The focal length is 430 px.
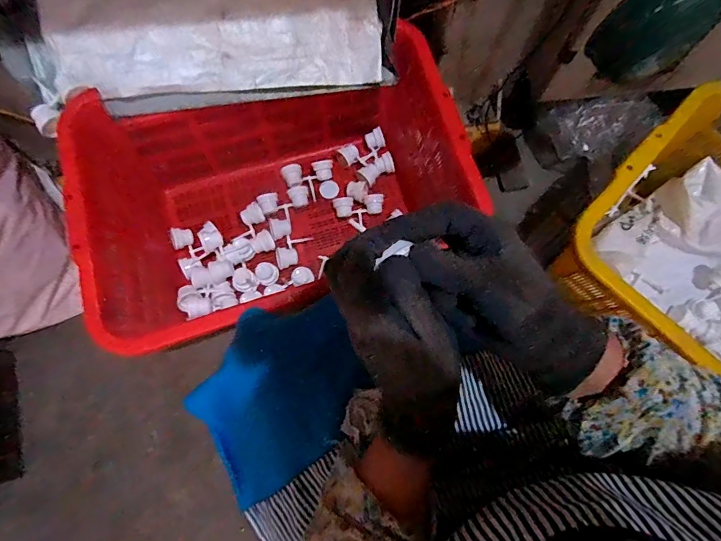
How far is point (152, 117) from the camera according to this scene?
77.2 cm

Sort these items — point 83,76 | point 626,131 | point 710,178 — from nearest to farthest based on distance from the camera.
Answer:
point 83,76, point 710,178, point 626,131

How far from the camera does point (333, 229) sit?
94.3cm

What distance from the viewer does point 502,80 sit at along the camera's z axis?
0.94 meters

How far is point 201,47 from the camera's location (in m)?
0.74

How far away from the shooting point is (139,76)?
2.422 feet

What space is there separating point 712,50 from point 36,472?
5.569 ft

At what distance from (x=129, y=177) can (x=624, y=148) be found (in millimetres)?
1026

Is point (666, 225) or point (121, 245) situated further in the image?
point (666, 225)

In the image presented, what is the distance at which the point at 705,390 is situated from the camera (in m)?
0.30

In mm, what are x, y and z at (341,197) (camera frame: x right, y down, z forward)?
(-42, -160, 949)

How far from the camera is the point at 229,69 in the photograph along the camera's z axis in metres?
0.75

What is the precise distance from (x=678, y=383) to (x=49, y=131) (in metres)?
0.90

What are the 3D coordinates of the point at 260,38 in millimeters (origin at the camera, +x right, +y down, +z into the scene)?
(-172, -398, 743)

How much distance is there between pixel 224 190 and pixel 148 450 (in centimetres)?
55.9

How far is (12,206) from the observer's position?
0.74 meters

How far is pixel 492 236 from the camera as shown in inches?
11.71

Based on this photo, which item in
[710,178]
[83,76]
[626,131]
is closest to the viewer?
[83,76]

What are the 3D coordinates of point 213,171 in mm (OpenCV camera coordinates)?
(-318, -214, 941)

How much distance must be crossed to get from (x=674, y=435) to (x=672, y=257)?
78.4 cm

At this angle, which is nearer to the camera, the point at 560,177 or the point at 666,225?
the point at 666,225

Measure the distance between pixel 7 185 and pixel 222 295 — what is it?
40.0 centimetres

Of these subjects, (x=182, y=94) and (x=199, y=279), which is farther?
(x=199, y=279)
